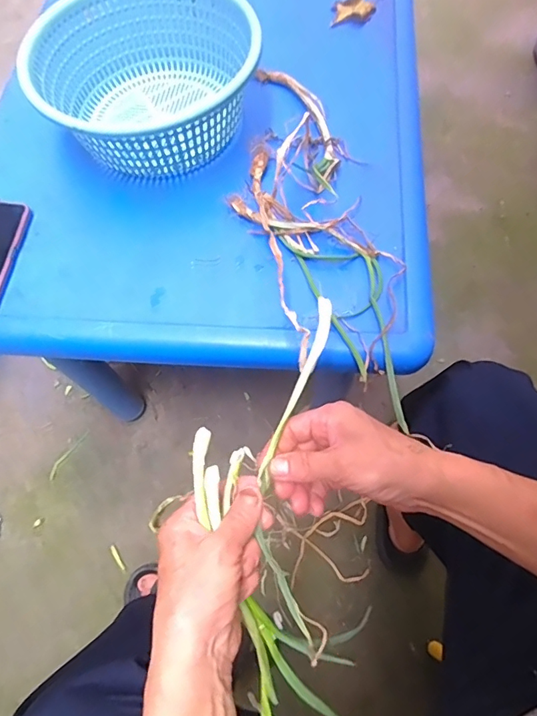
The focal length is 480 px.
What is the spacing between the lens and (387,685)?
754 mm

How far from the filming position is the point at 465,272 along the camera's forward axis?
3.511 feet

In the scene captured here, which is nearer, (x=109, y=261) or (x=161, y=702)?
(x=161, y=702)

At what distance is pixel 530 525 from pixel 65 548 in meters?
0.824

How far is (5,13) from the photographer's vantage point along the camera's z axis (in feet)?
5.054

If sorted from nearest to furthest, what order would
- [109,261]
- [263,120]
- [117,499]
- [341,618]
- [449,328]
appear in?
1. [109,261]
2. [263,120]
3. [341,618]
4. [117,499]
5. [449,328]

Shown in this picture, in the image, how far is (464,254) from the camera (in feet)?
3.584

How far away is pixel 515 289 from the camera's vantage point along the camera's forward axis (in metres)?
1.063

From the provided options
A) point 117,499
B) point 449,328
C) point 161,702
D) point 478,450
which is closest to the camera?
point 161,702

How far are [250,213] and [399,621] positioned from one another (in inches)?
26.99

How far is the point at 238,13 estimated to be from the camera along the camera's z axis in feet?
1.883

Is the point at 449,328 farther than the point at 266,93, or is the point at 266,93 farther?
the point at 449,328

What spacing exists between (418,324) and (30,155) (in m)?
0.534

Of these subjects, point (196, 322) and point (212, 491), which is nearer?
point (212, 491)

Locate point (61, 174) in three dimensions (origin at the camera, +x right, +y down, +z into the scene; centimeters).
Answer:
(-26.2, -23.2, 61.4)

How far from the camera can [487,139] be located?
1.221 m

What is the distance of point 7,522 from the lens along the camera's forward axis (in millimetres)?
903

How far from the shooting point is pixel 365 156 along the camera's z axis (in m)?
0.604

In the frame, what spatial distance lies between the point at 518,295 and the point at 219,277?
0.798 metres

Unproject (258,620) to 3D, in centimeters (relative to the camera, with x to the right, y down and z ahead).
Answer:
(-0.7, 18.9, 34.0)

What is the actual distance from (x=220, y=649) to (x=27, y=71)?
0.592 meters

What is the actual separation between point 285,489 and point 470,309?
2.674ft

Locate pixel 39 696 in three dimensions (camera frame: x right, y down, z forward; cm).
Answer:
(-20.0, 29.6, 41.7)
